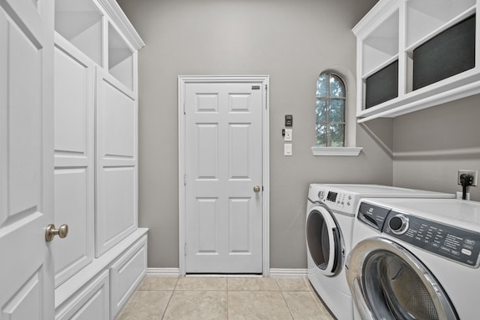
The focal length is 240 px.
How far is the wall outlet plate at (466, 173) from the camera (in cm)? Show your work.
Edge pixels: (457, 178), (477, 178)
True span ~ 13.1 cm
Span in pixels = 477 - 457 = 20 px
Distance from the camera = focal length * true span / span in pixels = 240 * 13.1 / 20 = 157.2 cm
